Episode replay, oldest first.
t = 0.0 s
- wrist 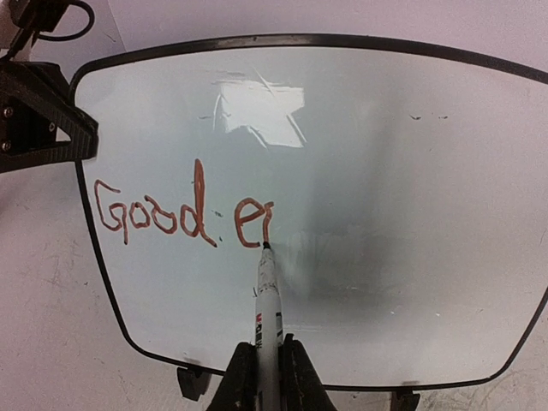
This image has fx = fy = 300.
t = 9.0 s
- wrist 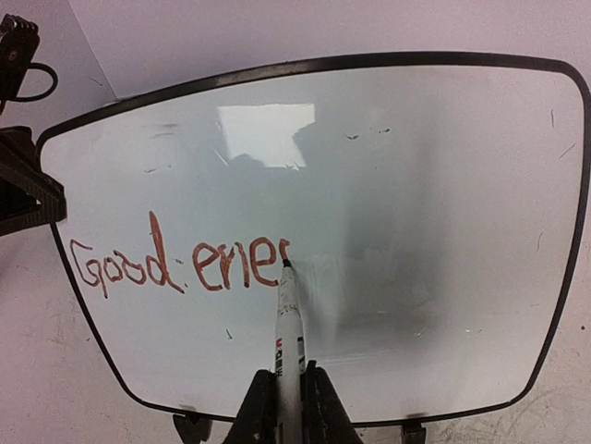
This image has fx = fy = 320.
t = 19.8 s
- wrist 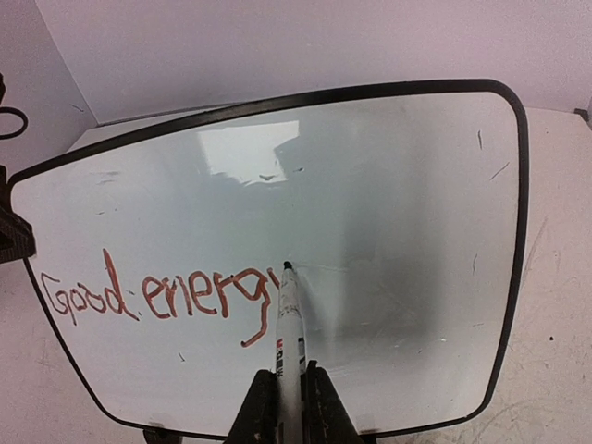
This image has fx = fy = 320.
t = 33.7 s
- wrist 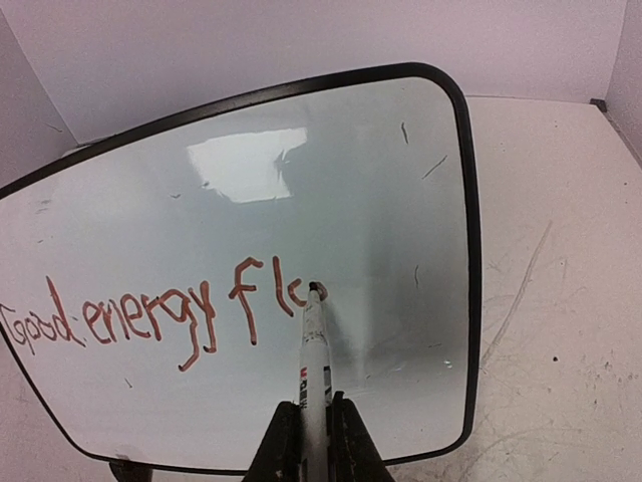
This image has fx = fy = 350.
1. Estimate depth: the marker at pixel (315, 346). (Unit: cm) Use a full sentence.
The distance between the lens and the marker at pixel (315, 346) is 11.4 centimetres.
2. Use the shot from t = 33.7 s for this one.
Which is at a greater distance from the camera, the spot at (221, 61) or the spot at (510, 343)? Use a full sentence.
Between the spot at (221, 61) and the spot at (510, 343), the more distant from the lens is the spot at (221, 61).
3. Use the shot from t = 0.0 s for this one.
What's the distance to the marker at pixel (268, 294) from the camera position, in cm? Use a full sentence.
Along the camera's viewing axis, the marker at pixel (268, 294) is 11.4 centimetres out.
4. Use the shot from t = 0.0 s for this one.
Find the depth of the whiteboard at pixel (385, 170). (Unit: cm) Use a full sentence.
The scene depth at the whiteboard at pixel (385, 170) is 12.1 centimetres.
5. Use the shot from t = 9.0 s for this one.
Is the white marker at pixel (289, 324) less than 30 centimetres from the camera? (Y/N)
Y
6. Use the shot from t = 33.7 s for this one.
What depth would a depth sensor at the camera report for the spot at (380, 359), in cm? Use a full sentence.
The spot at (380, 359) lies at roughly 15.2 centimetres from the camera.
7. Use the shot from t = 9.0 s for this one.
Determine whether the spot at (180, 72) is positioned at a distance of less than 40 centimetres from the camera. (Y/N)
N
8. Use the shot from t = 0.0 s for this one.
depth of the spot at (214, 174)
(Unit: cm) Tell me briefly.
The scene depth at the spot at (214, 174) is 13.6 centimetres.
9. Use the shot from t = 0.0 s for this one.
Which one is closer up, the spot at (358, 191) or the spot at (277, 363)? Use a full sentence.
For the spot at (358, 191) versus the spot at (277, 363), closer to the camera is the spot at (277, 363).
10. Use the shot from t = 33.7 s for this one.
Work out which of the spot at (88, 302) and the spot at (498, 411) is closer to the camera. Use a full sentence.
Comparing the spot at (88, 302) and the spot at (498, 411), the smaller distance from the camera belongs to the spot at (88, 302).
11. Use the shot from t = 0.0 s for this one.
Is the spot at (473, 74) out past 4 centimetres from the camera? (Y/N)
Y
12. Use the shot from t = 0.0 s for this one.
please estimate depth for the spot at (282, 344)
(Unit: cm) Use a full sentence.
From where the picture was taken, the spot at (282, 344) is about 9.3 centimetres away.
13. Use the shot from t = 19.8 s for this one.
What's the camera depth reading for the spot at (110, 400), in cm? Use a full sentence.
Looking through the camera, the spot at (110, 400) is about 19.8 centimetres away.
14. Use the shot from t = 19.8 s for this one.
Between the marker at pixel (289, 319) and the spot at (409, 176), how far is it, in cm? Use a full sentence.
The segment joining the spot at (409, 176) and the marker at pixel (289, 319) has a length of 7.6 centimetres.
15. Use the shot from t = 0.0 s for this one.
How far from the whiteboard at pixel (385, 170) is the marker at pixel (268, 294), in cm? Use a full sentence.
In the real scene, the marker at pixel (268, 294) and the whiteboard at pixel (385, 170) are separated by 7.2 centimetres, point to point.
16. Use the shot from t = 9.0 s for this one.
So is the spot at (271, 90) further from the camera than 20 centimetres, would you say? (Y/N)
N
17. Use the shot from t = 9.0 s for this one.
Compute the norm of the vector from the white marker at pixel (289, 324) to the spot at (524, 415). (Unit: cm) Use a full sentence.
The actual distance between the white marker at pixel (289, 324) and the spot at (524, 415) is close to 21.4 centimetres.
